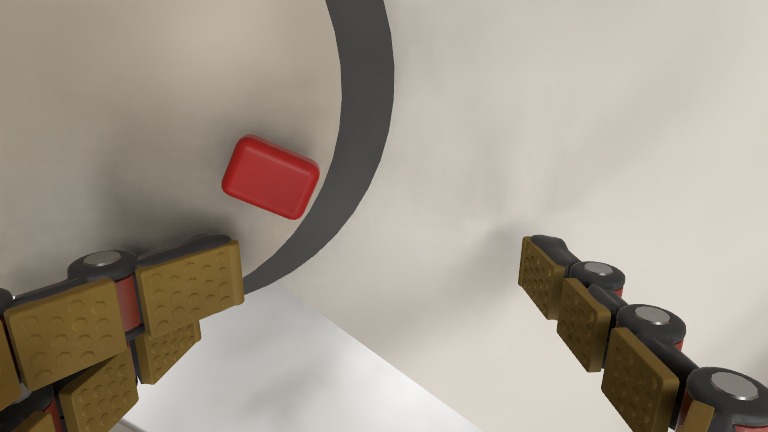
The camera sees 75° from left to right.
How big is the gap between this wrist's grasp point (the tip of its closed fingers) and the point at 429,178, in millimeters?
50

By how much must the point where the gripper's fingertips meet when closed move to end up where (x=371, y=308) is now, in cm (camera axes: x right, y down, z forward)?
(1.0, 2.0, 3.6)

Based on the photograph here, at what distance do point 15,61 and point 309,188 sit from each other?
0.075 m

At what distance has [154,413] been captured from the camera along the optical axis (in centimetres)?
22.4

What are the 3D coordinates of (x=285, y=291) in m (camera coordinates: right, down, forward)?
(-0.042, 0.032, 0.213)

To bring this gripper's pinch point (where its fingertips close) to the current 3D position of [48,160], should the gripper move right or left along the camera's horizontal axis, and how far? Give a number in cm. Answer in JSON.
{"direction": "left", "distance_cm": 7.0}

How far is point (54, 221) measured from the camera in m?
0.131

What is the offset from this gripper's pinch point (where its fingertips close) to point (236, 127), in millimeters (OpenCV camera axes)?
(-24, -40, -38)

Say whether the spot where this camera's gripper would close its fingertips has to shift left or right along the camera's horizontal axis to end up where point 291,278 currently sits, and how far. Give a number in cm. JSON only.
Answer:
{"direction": "left", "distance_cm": 2.1}

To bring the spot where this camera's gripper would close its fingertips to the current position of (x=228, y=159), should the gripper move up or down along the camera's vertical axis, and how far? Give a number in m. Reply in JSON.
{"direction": "up", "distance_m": 0.032}

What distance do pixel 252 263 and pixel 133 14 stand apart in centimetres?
7.1

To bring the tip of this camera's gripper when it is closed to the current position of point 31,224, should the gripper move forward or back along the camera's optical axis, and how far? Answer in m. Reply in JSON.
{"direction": "back", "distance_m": 0.036}

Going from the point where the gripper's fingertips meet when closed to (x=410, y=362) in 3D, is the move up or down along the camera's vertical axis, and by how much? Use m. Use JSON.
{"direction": "down", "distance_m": 0.045}

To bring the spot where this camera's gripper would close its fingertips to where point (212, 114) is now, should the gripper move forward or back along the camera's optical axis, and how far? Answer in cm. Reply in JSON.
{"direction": "back", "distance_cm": 4.0}

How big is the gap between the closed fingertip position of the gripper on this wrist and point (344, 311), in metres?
0.041

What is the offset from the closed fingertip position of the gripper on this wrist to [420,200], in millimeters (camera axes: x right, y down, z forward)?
(29, -23, 24)

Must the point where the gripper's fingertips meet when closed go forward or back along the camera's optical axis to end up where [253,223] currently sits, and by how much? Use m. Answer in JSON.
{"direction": "back", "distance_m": 0.027}

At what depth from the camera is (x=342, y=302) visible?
20.1 cm

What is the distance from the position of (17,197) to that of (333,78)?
87mm

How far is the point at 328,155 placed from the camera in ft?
0.461
